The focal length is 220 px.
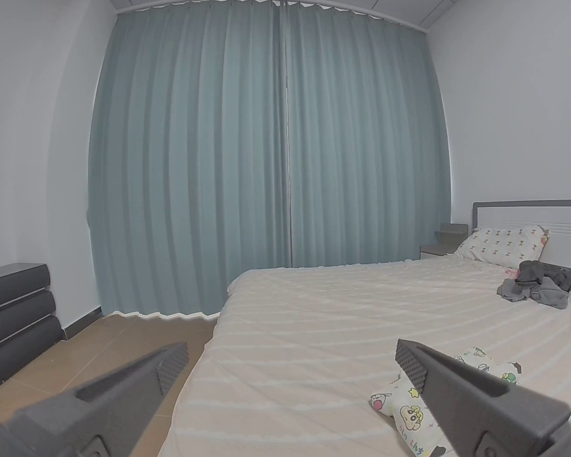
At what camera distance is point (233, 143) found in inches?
64.85

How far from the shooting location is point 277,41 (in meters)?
1.635

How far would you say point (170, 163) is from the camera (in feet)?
5.208

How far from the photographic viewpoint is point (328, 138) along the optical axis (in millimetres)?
1747

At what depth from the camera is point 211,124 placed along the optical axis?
1.615m

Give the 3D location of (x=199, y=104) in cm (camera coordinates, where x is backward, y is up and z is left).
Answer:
(-159.0, 98.4, 68.2)

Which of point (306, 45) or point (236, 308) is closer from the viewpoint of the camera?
point (236, 308)

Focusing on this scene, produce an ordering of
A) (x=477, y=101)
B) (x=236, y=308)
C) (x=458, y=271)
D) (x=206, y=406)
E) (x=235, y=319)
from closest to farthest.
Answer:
1. (x=206, y=406)
2. (x=235, y=319)
3. (x=236, y=308)
4. (x=458, y=271)
5. (x=477, y=101)

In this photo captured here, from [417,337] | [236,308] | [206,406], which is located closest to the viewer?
[206,406]

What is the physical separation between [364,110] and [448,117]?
989mm

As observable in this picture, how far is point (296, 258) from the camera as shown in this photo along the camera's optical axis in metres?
1.752

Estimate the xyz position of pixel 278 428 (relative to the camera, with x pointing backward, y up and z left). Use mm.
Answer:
(-304, -343, 13)

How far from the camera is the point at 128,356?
1078 mm

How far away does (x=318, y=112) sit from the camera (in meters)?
1.727

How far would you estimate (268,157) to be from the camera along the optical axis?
168.5cm

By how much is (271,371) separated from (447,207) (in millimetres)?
2327

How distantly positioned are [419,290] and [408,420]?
0.803 m

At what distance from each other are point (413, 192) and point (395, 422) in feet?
6.590

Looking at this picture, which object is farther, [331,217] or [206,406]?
[331,217]

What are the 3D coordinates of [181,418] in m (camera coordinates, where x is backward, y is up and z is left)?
(-0.313, -0.350, 0.196)

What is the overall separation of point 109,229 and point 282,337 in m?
1.701

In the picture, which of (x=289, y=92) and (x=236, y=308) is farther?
(x=289, y=92)

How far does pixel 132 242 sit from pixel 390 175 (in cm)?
221.7
